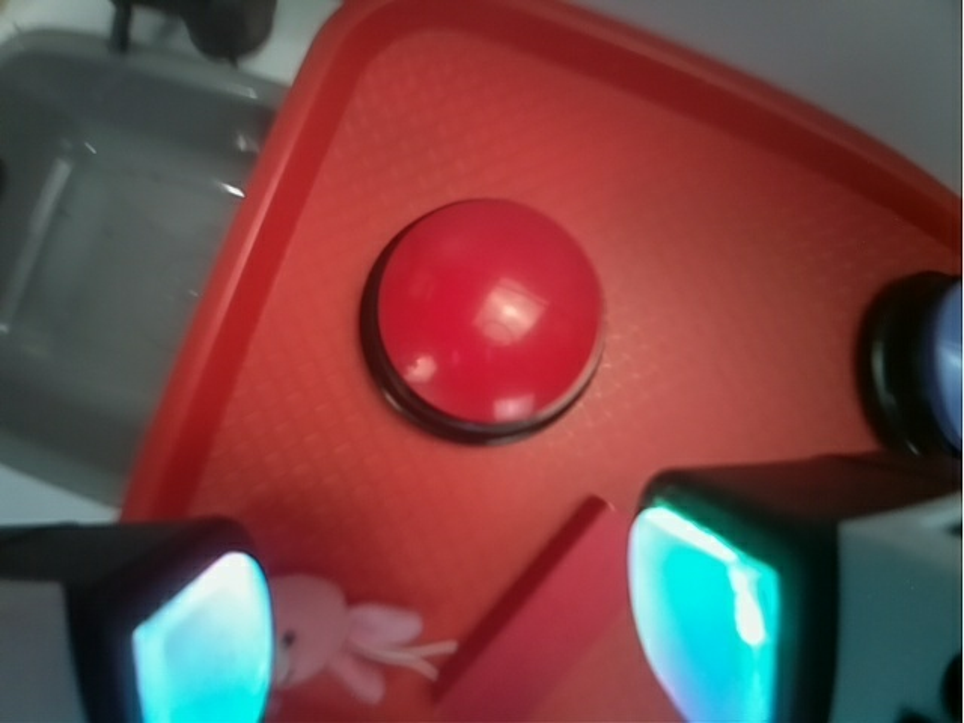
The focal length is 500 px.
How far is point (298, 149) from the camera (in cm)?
17.8
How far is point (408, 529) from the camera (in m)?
0.176
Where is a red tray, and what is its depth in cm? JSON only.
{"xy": [741, 222], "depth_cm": 19.9}
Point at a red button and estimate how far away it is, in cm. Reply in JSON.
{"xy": [484, 309], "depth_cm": 15.2}
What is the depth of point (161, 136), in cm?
20.4
